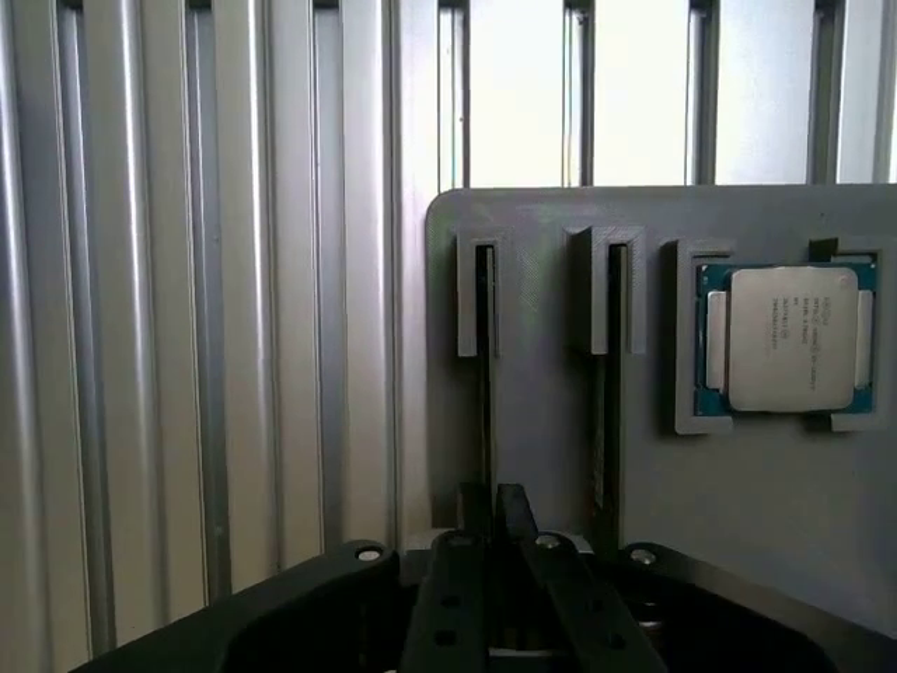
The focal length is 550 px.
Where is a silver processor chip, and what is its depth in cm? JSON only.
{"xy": [792, 314], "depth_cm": 15.8}
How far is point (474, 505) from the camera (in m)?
0.139
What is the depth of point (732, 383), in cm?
16.0
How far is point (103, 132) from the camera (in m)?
0.177
